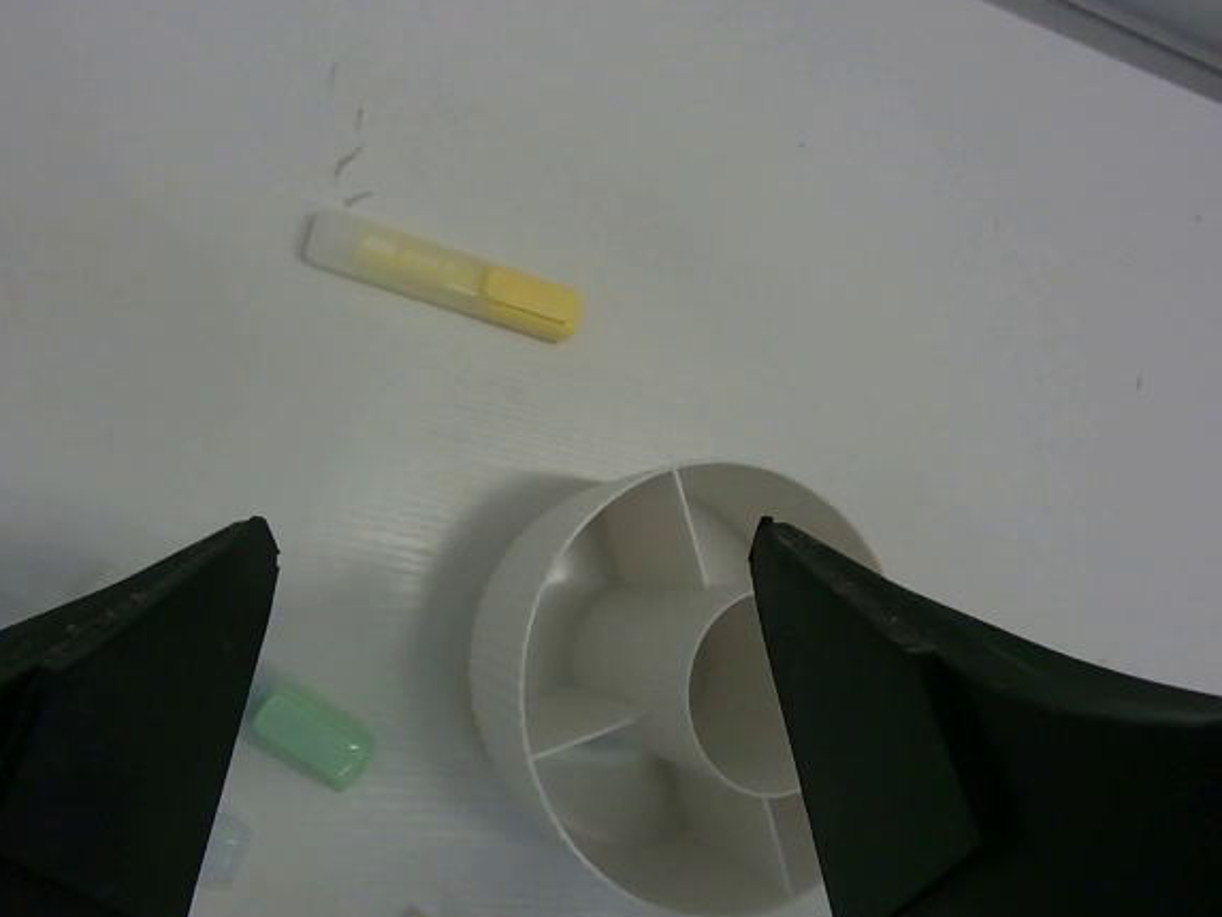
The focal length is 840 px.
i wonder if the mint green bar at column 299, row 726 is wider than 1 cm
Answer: yes
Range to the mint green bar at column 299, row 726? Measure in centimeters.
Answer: about 30.6 cm
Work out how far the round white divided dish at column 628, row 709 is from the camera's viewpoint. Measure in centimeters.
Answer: about 27.3 cm
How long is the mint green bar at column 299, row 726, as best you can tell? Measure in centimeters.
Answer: about 4.5 cm
